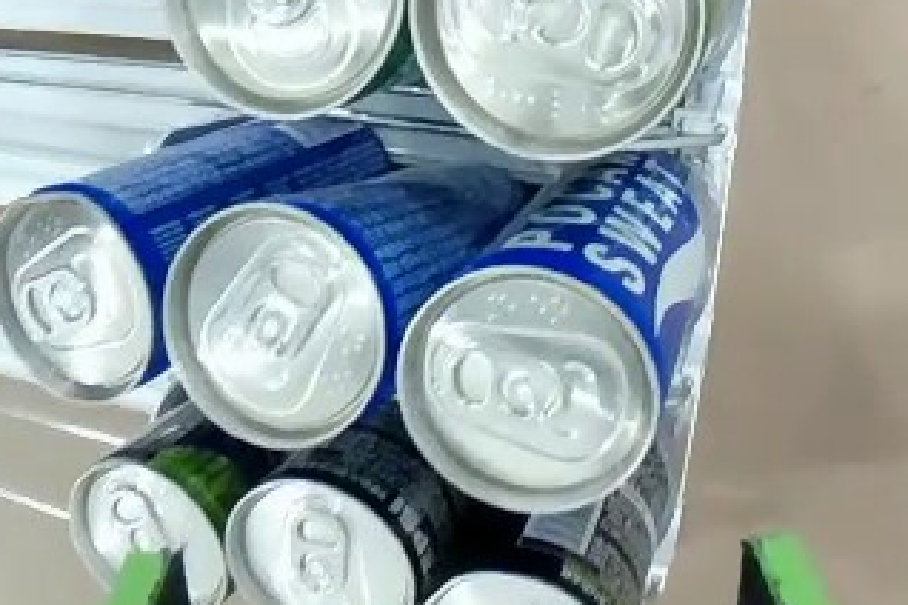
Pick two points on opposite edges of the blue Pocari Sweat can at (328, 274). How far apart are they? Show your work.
Real size ≈ 4.1 cm
Endpoints: (237, 209), (404, 328)
Size in the image = √((404 - 237)² + (328 - 209)²) = 205 px
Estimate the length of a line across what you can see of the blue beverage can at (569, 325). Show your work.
Real size ≈ 4.6 cm
Endpoints: (495, 244), (657, 420)
Size in the image = √((657 - 495)² + (420 - 244)²) = 239 px
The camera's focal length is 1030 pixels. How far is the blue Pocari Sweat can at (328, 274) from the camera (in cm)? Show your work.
Distance = focal length · real size / size in the image = 1030 · 4.1 / 205 = 20.6 cm
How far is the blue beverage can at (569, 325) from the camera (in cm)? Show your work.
Distance = focal length · real size / size in the image = 1030 · 4.6 / 239 = 19.8 cm
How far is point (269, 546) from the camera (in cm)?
25.1
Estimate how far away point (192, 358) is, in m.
0.216
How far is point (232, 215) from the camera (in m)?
0.202
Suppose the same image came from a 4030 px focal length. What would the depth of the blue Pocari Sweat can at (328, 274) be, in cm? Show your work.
Distance = focal length · real size / size in the image = 4030 · 4.1 / 205 = 80.6 cm
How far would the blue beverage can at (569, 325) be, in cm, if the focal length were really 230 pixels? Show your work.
Distance = focal length · real size / size in the image = 230 · 4.6 / 239 = 4.4 cm
